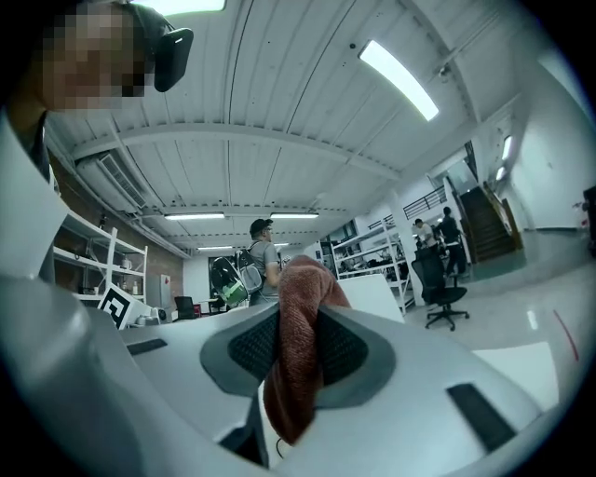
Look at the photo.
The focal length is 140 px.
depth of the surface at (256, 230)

1.35 metres

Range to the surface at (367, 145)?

1.96 metres

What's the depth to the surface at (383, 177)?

2.84 metres

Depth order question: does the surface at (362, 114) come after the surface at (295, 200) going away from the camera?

no

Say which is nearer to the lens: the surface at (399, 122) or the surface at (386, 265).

the surface at (399, 122)

